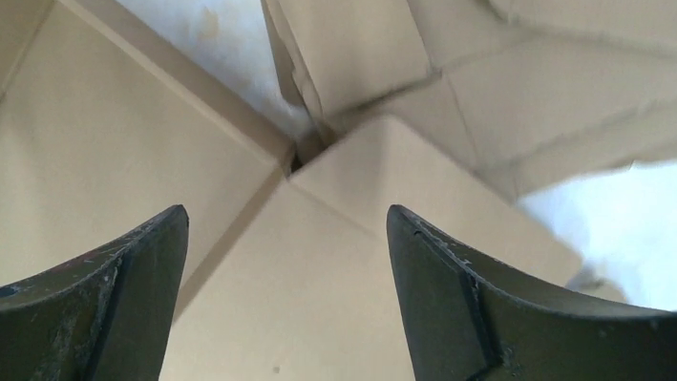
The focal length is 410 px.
Prompt: Considering only straight-line distance, is the paper box @ (111, 137) within 0.09 meters of the gripper's fingertips? Return a boolean.
Response: False

Prompt: in the frame, does the cardboard strip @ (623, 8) sit left or right of the paper box @ (111, 137)?
Response: Right

Prompt: Can you tell me whether moving the gripper 0.06 meters forward would leave its fingertips short of the cardboard strip? Return a boolean.
Response: True

Prompt: Determine whether the cardboard strip is down or up from the paper box @ (111, 137) in the image.
Response: Up

